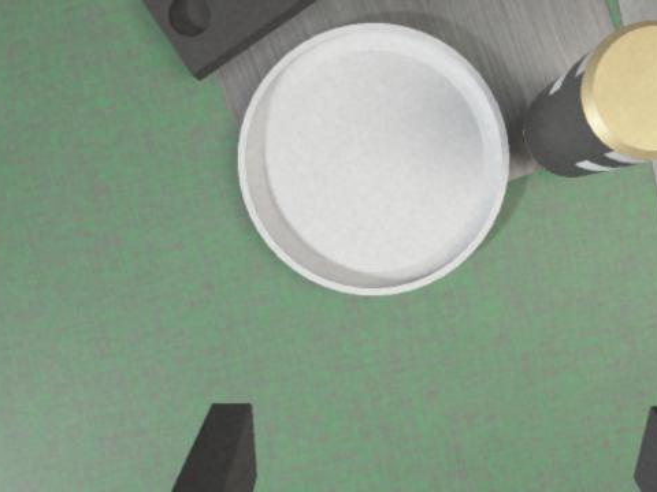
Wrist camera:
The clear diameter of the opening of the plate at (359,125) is 17.1 centimetres.
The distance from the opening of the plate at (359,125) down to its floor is 1.0 centimetres.
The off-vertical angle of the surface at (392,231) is 90°.
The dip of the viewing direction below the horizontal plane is 84°.
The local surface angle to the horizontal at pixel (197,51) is 0°.
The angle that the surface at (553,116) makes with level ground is 90°.
